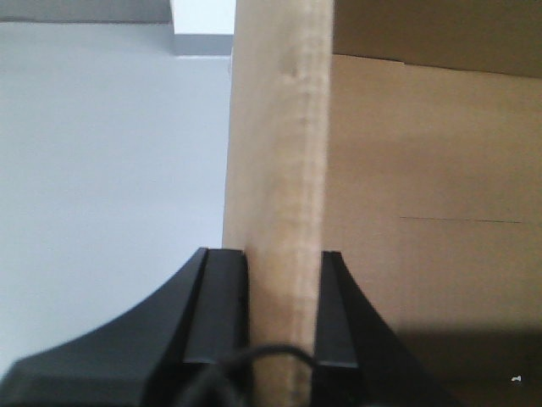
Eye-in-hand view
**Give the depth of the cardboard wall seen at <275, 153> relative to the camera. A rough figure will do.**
About 86 millimeters.

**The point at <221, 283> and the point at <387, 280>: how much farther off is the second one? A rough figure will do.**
About 242 millimeters.

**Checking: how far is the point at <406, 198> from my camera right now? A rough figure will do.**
About 347 millimeters.

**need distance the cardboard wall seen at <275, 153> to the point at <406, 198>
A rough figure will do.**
About 287 millimeters.

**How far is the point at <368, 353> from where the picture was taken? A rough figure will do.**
About 72 millimeters.

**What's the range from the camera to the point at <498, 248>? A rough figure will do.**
About 355 millimeters.

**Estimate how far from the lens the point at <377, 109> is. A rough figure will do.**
About 351 millimeters.

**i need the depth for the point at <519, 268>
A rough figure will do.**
About 357 millimeters.

